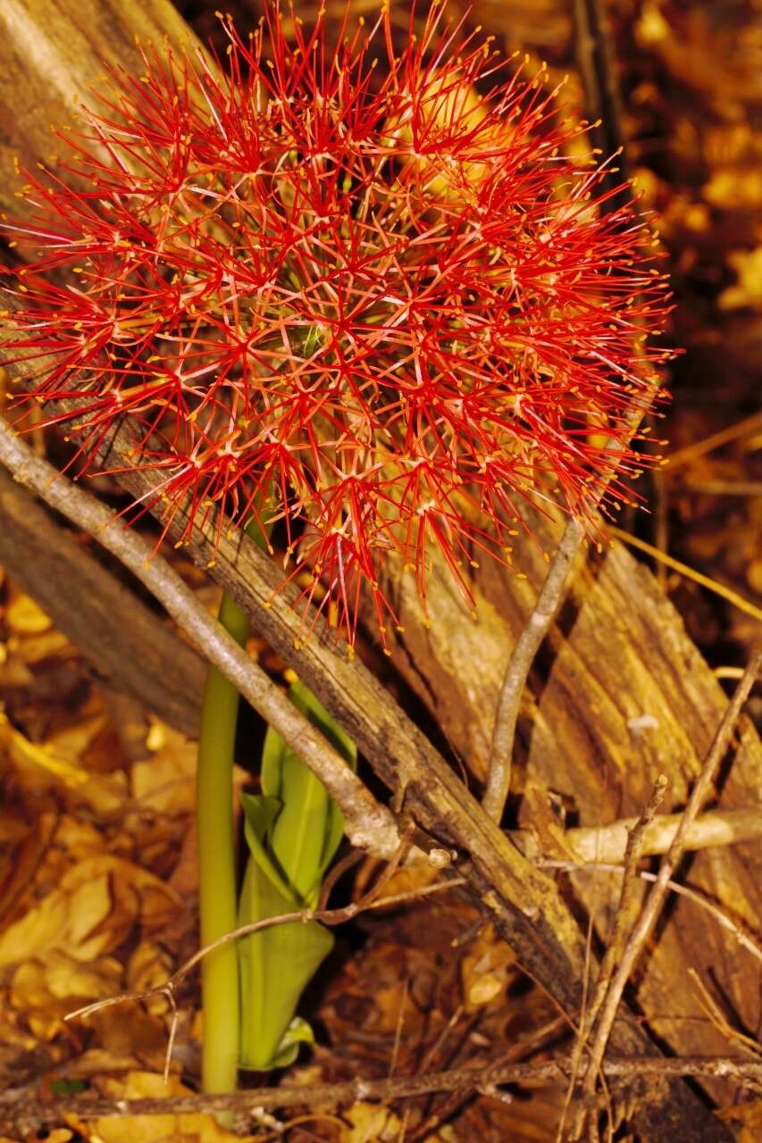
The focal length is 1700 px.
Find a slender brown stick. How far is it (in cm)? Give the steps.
Position in the image: (671, 862)
Edges: (588, 1074), (760, 649)
Apparent size = √((760 − 588)² + (1074 − 649)²) = 458 px
Actual size ≈ 12.7 cm
Distance from the camera = focal length × actual size / apparent size = 1700 × 12.7 / 458 = 47.1 cm
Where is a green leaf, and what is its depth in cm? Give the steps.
Position in the image: (272, 970)
Edges: (256, 862), (268, 1070)
Apparent size = √((268 − 256)² + (1070 − 862)²) = 208 px
Actual size ≈ 6.1 cm
Distance from the camera = focal length × actual size / apparent size = 1700 × 6.1 / 208 = 49.9 cm
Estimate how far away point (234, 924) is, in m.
0.50
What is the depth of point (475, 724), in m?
0.51
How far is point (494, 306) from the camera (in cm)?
43.0
